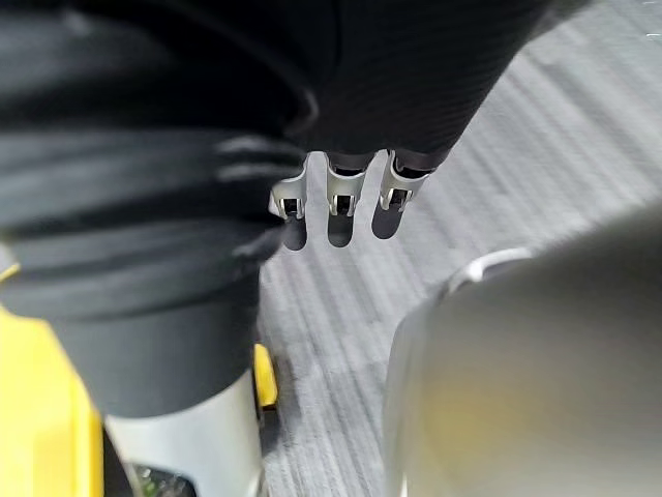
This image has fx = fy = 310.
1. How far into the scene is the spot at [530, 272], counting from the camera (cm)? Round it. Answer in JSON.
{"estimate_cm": 14}
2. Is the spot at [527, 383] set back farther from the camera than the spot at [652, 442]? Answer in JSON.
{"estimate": true}
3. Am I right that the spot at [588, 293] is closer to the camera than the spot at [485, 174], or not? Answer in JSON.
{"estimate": true}
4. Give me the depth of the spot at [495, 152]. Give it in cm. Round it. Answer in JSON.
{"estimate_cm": 59}
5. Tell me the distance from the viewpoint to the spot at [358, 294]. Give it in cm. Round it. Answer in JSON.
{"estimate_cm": 62}
